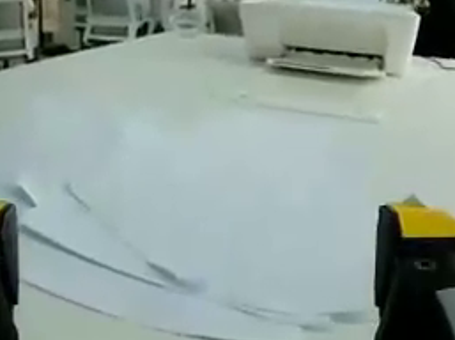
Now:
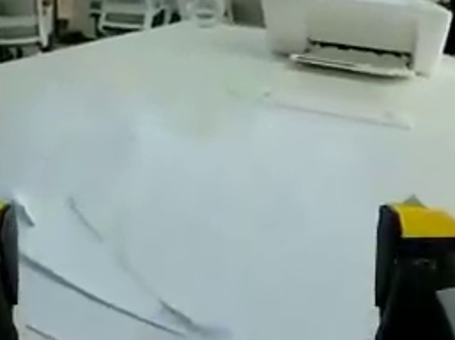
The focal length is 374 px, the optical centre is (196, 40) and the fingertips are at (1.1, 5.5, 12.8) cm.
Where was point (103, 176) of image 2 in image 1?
[95, 166]
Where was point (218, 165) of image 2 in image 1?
[199, 156]
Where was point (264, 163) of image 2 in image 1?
[241, 154]
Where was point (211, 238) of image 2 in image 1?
[193, 213]
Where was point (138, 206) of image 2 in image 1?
[128, 189]
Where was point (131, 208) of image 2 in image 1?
[121, 191]
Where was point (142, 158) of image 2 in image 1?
[131, 152]
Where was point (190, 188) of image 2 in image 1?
[174, 175]
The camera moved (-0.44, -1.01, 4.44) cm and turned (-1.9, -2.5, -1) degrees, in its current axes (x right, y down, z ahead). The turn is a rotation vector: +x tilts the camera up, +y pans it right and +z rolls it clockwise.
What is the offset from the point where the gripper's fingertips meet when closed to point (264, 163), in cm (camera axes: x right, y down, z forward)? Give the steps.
Match in image 1: (241, 154)
Lens distortion: too large to triangulate
Depth by eye ≈ 36.6 cm
Right of the camera ≈ 7.1 cm
Down from the camera ≈ 12.7 cm
From the fingertips = (right, down, depth) − fingertips = (7.1, 12.7, 36.6) − (1.1, 5.5, 12.8) = (6.0, 7.2, 23.8) cm
Between the fingers? no
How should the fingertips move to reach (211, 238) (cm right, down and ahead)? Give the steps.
Match in image 1: (193, 213)
Lens distortion: too large to triangulate
Depth by eye ≈ 25.2 cm
Right of the camera ≈ 1.2 cm
Down from the camera ≈ 14.8 cm
From the fingertips = (right, down, depth) − fingertips = (1.2, 14.8, 25.2) − (1.1, 5.5, 12.8) = (0.1, 9.3, 12.4) cm
Between the fingers? no
